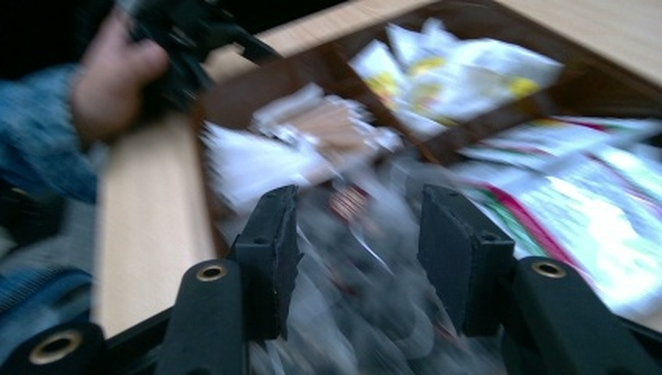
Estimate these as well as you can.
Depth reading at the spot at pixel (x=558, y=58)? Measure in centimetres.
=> 23.0
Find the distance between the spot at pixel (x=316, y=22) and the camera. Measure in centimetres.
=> 43.0
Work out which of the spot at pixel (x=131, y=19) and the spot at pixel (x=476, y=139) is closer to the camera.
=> spot at pixel (x=476, y=139)
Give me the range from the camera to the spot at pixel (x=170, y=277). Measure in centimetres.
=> 23.6
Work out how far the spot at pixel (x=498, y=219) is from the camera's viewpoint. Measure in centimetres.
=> 16.9
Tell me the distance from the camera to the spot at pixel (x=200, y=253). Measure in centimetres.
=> 24.4
